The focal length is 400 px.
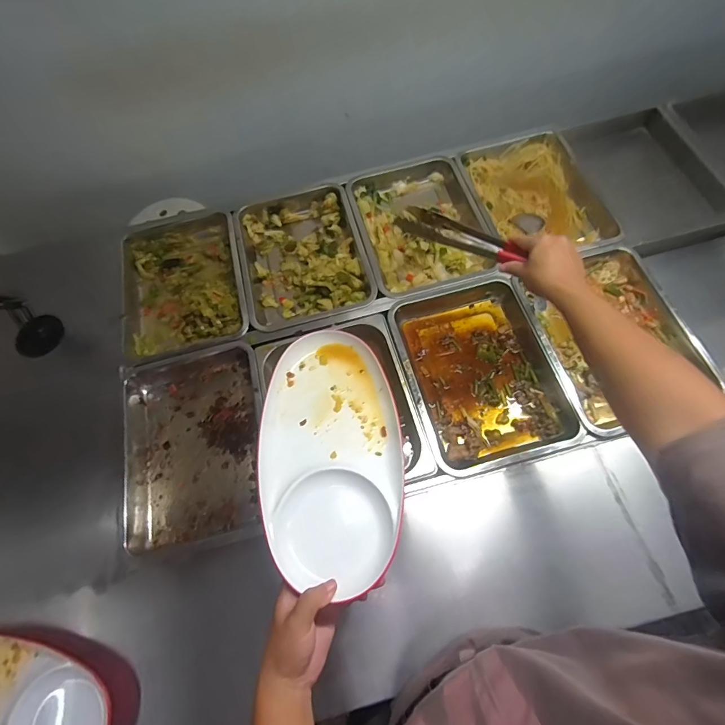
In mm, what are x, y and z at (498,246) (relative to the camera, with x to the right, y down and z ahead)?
(215, -183, 634)

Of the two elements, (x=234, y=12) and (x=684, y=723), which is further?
(x=234, y=12)

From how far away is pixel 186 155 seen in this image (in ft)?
5.234

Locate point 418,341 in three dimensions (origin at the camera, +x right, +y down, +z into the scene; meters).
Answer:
(0.112, -0.041, 0.802)

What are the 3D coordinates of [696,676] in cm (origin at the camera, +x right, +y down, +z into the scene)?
(19.2, 18.1, 23.1)

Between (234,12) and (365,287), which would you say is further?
(234,12)

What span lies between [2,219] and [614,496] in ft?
5.808

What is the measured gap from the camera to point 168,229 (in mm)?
965

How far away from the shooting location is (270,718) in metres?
0.378

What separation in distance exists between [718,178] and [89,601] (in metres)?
1.456

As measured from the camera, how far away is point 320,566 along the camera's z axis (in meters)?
0.437

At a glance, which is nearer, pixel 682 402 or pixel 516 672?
pixel 516 672

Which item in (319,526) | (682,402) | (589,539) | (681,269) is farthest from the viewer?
(681,269)

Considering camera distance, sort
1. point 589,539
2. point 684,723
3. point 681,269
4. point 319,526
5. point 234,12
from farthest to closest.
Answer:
1. point 234,12
2. point 681,269
3. point 589,539
4. point 319,526
5. point 684,723

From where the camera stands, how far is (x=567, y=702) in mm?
274

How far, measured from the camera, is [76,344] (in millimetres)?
952

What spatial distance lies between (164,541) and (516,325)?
2.488 feet

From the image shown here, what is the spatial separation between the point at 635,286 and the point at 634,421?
19.56 inches

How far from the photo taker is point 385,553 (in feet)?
1.463

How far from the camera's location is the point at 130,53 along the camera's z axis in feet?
4.282

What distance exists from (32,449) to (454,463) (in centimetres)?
96.8

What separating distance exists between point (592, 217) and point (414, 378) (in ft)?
1.910

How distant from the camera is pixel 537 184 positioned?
3.123 feet
